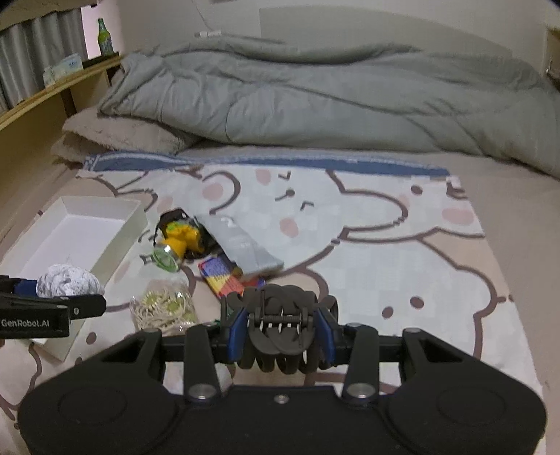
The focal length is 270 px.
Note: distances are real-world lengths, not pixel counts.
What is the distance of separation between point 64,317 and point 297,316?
0.15 m

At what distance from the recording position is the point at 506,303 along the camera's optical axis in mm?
268

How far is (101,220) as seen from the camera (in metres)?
0.49

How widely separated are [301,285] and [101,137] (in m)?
0.68

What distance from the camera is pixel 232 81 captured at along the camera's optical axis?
706mm

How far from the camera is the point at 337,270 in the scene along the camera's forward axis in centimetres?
36.0

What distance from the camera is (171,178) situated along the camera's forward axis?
22.09 inches

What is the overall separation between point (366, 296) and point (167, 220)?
310 mm

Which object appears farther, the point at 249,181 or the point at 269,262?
the point at 249,181

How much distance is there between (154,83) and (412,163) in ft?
2.32

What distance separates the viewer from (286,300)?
5.49 inches

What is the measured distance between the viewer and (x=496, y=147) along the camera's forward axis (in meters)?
0.56

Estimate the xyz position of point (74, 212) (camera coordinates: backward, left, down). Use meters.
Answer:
(-0.502, 0.480, -0.045)

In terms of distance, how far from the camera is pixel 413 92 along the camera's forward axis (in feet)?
1.95

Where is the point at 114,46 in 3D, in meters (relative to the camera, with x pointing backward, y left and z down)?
(-0.933, 0.814, -0.916)

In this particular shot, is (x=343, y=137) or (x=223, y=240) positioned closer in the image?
(x=223, y=240)

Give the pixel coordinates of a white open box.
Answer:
(85, 234)

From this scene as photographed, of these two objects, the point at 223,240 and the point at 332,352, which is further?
the point at 223,240
